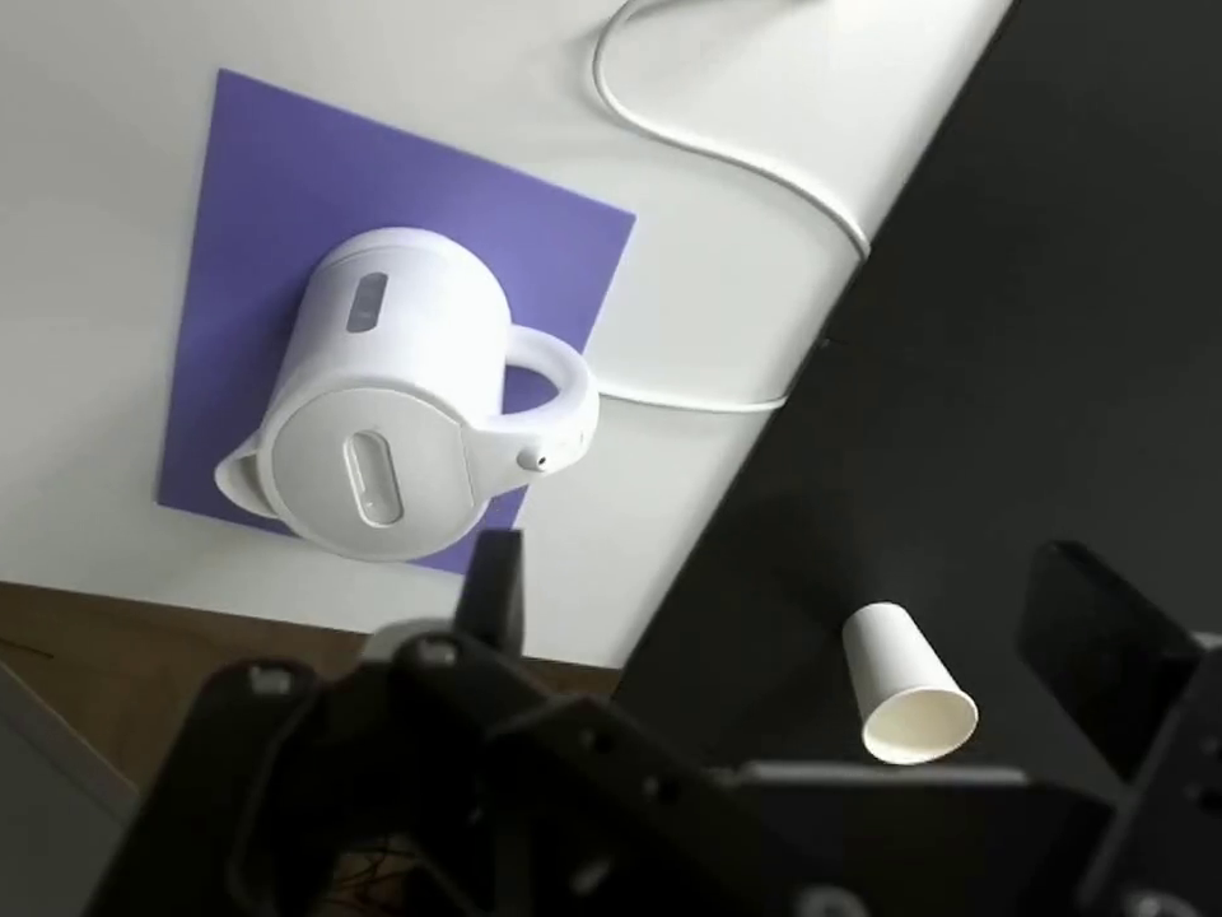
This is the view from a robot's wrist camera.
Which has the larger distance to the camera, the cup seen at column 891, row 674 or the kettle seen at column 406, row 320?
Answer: The cup.
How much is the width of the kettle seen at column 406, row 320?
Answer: 155 millimeters.
